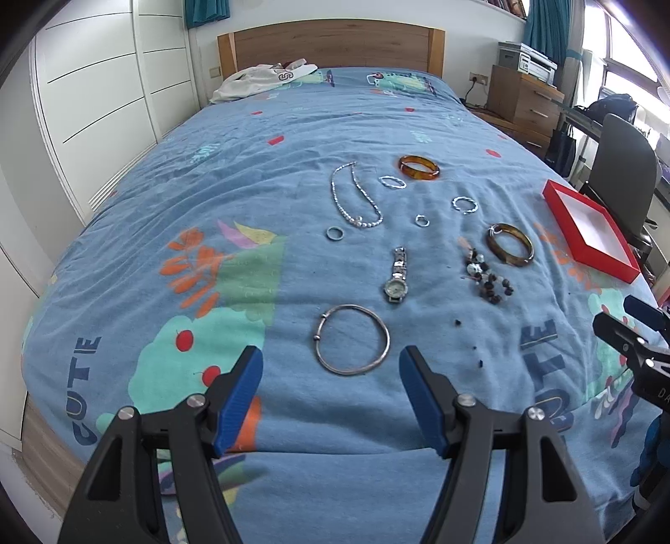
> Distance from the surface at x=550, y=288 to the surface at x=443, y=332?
184 mm
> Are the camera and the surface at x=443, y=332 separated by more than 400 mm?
nope
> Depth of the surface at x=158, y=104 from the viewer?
996 mm
